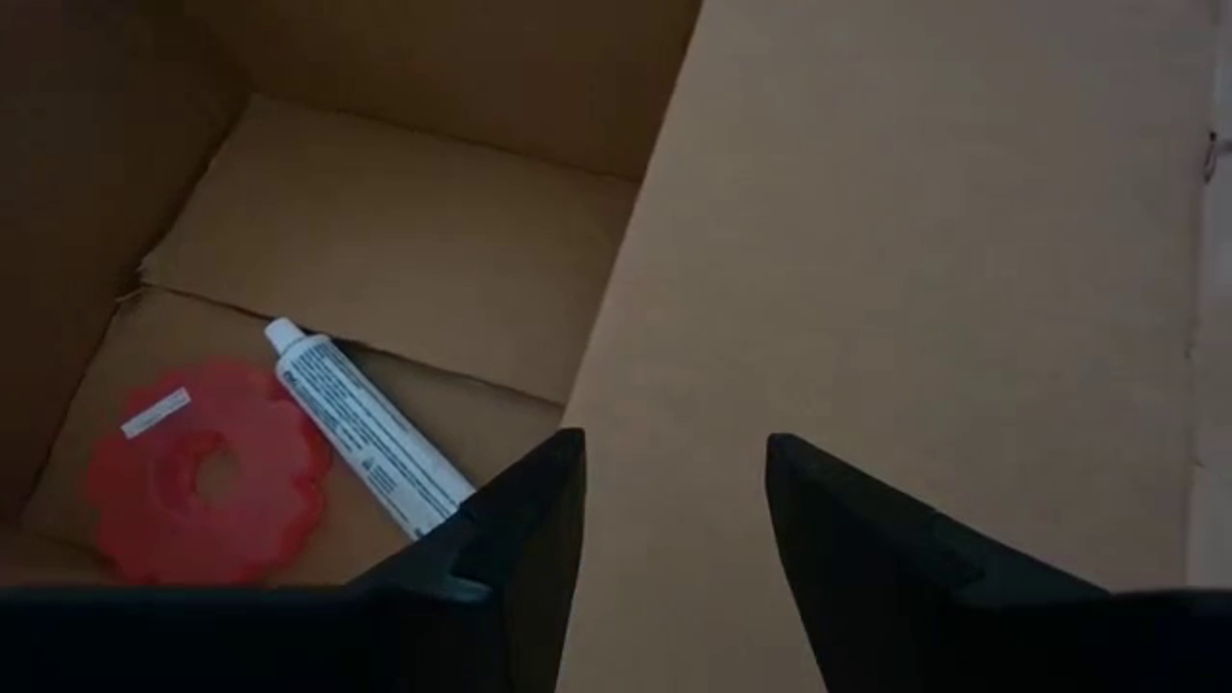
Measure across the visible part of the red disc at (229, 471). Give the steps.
Real span ≈ 12.7 cm
Edge pixels: (87, 471), (330, 471)
Span in the image = 330 - 87 = 243 px
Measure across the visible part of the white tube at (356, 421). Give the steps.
Real span ≈ 3.5 cm
Edge pixels: (333, 445), (384, 395)
Span in the image = √((384 - 333)² + (445 - 395)²) = 71 px
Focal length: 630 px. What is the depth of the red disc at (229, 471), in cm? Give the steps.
Depth = focal length × real span / span in the image = 630 × 12.7 / 243 = 32.9 cm
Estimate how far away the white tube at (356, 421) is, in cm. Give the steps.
Depth = focal length × real span / span in the image = 630 × 3.5 / 71 = 31.1 cm
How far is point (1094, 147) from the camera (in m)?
0.192
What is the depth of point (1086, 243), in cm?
18.3
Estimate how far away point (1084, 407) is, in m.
0.171
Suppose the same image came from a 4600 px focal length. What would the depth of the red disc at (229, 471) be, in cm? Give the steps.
Depth = focal length × real span / span in the image = 4600 × 12.7 / 243 = 240.4 cm
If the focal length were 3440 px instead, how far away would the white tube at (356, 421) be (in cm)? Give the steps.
Depth = focal length × real span / span in the image = 3440 × 3.5 / 71 = 169.6 cm
